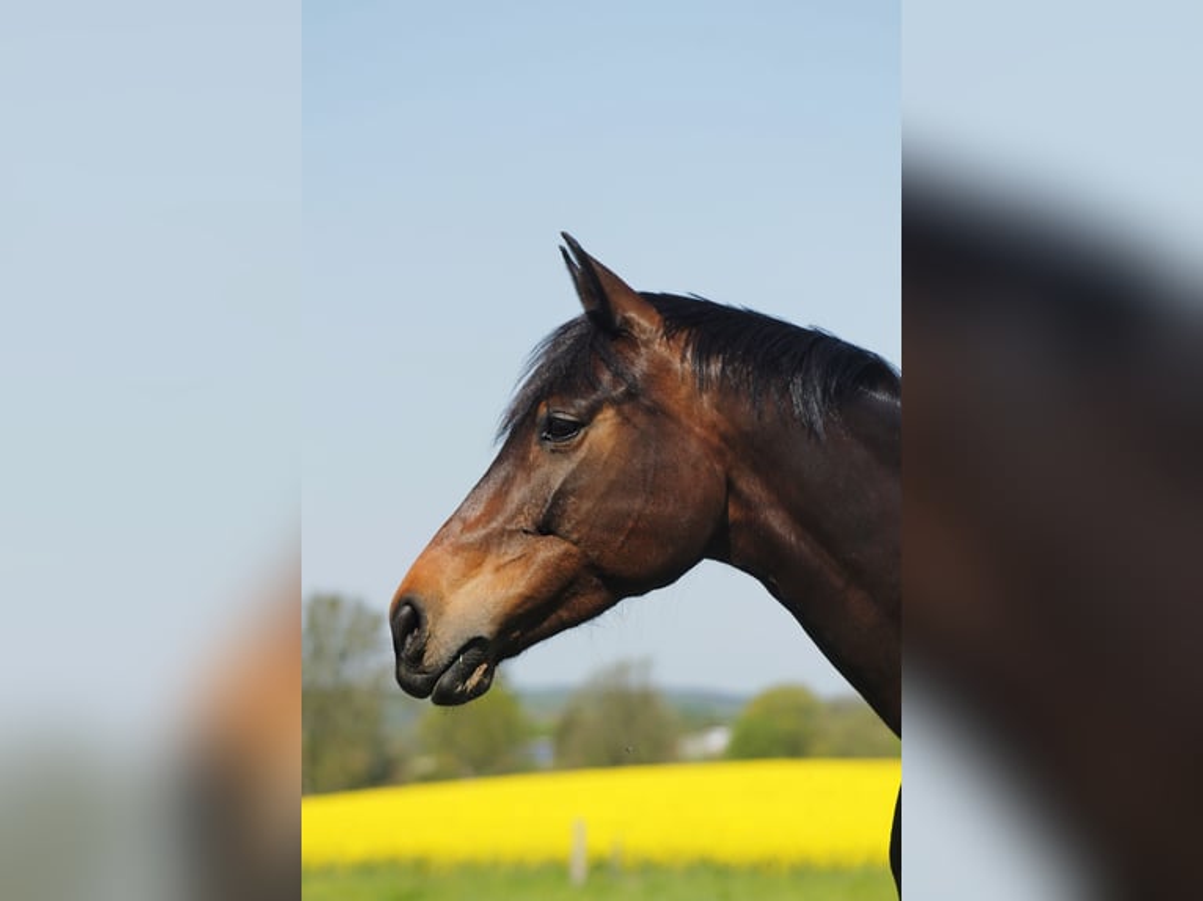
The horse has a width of 2 feet.
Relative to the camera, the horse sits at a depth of 8 feet.
